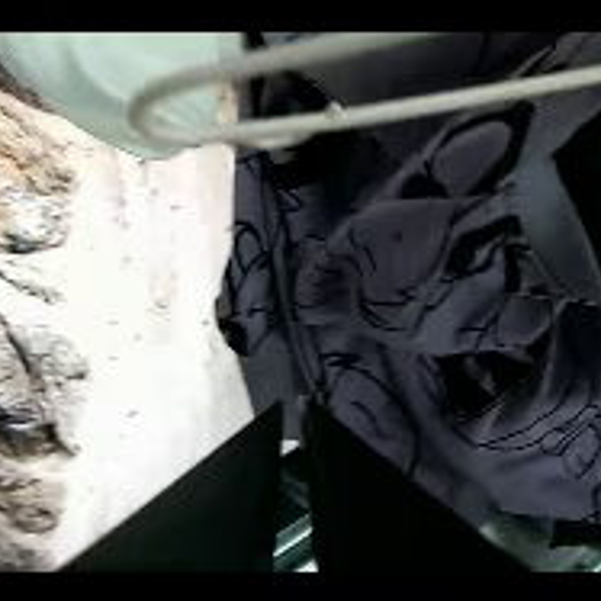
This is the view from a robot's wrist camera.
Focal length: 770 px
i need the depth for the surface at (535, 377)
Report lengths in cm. 45.8 cm or so.
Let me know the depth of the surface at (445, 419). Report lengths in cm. It's roughly 45.1 cm from the lens.
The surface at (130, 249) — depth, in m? The surface at (130, 249) sits about 0.410 m away.
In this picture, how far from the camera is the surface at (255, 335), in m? Approximately 0.420 m.
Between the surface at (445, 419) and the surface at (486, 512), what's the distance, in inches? roughly 3.1 in
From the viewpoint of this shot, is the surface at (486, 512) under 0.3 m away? no
